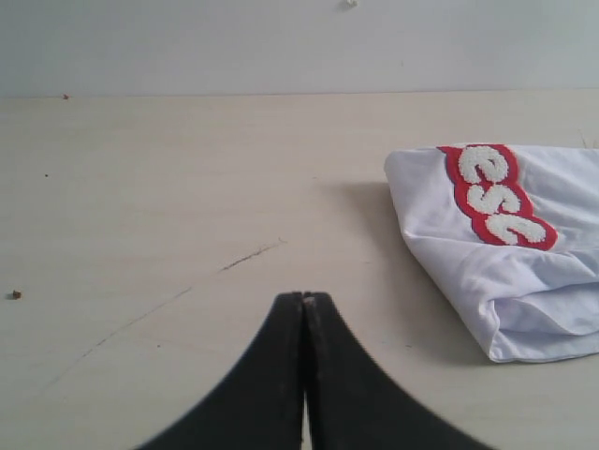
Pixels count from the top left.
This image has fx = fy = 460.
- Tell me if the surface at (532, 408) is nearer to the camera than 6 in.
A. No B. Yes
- A
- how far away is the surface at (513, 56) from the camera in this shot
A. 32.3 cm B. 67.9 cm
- B
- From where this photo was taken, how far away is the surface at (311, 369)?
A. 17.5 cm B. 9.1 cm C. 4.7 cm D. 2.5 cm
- B
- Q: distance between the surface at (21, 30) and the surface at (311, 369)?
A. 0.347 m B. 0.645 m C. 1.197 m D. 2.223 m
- B
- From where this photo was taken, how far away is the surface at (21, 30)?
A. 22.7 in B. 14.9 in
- A
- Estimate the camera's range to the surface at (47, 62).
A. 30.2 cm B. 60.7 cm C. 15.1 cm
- B
